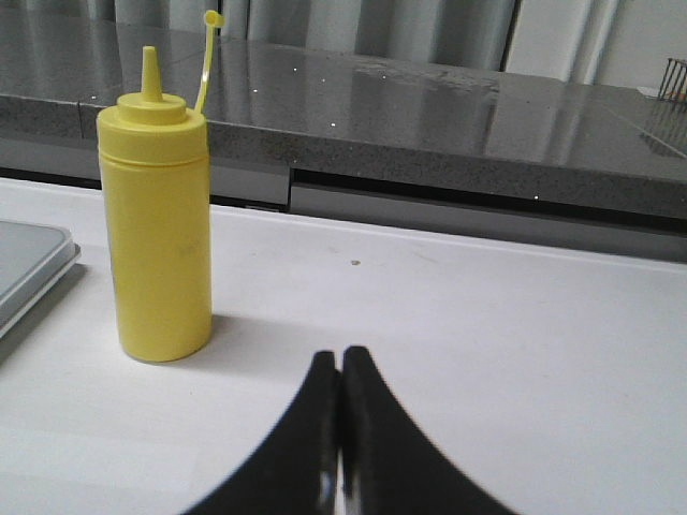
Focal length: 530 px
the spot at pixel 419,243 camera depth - 56.3 cm
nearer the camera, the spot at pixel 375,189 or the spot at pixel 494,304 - the spot at pixel 494,304
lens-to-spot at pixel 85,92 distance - 59.1 cm
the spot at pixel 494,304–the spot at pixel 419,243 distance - 11.8 cm
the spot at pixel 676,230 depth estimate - 58.7 cm
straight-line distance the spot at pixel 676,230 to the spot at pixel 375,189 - 33.5 cm
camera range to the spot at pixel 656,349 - 43.5 cm
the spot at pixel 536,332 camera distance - 44.0 cm
